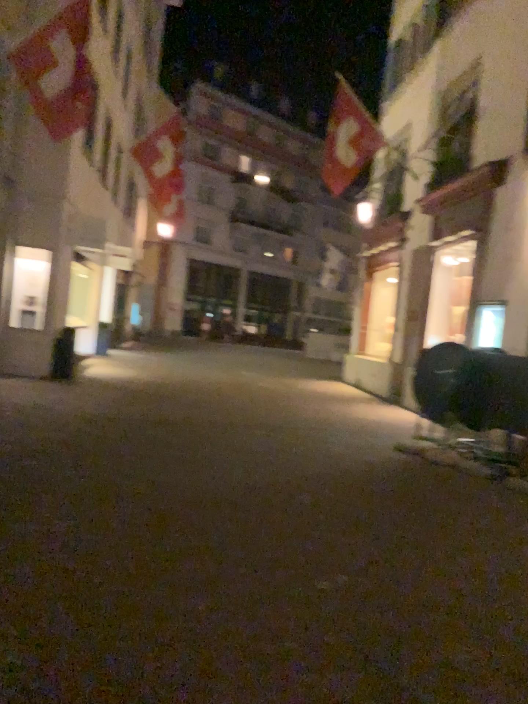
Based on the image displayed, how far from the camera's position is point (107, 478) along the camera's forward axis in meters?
4.95

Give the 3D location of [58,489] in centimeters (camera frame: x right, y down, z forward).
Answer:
(-161, 114, 463)

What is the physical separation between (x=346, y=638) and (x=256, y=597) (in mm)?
553

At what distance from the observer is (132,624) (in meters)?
2.82

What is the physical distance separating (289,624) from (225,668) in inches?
18.4

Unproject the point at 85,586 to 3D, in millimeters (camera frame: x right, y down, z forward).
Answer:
(-952, 1294, 3168)

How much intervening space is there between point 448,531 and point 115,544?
231cm

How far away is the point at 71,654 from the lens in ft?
8.41

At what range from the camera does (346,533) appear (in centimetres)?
404

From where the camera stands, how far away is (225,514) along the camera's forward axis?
4.29 meters

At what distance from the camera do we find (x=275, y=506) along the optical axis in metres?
4.50

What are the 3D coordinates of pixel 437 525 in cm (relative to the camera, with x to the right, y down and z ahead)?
(127, 132, 430)

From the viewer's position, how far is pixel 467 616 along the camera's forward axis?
3.06 m

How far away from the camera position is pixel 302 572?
345 centimetres

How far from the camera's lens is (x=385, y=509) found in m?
4.55
